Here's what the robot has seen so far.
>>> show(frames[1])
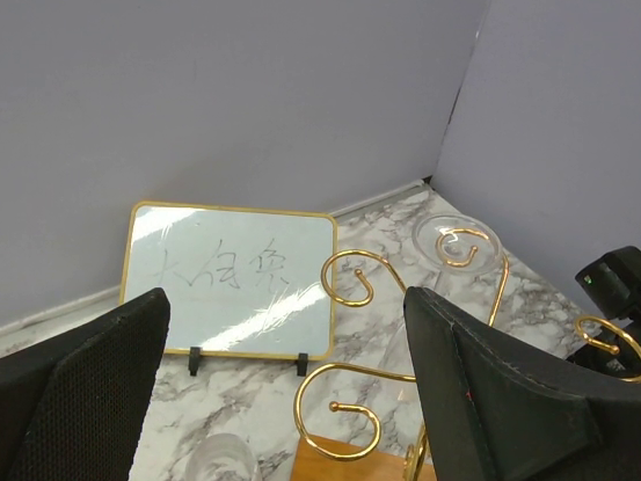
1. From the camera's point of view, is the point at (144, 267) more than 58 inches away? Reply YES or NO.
NO
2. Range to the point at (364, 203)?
36.7 inches
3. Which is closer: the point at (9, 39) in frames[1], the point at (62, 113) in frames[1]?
The point at (9, 39) in frames[1]
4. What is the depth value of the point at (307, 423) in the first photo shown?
23.1 inches
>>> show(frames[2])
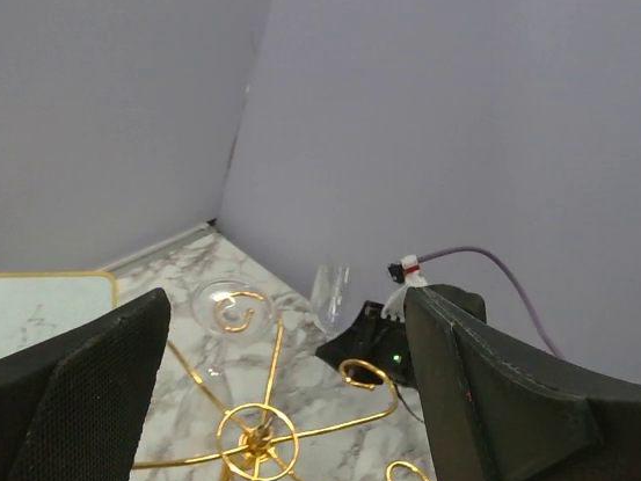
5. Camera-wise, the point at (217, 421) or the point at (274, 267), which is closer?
The point at (217, 421)
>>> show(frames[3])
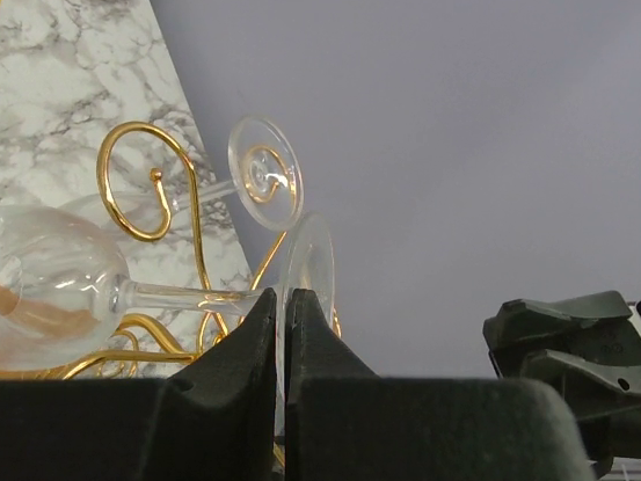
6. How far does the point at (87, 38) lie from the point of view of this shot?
23.8 inches
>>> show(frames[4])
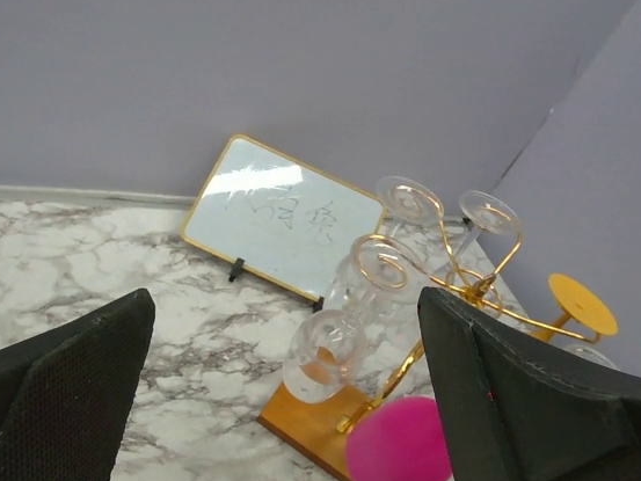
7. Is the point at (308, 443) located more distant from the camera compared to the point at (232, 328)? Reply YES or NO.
NO
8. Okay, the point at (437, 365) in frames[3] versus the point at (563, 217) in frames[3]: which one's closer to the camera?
The point at (563, 217) in frames[3]
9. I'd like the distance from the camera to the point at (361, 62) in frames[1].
28.3 inches
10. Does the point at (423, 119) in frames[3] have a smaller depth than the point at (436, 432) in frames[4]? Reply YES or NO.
NO
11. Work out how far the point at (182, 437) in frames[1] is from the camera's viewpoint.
21.9 inches
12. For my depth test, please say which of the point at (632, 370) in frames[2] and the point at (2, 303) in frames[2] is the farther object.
The point at (632, 370) in frames[2]
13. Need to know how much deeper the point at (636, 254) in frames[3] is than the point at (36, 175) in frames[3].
5.6 inches
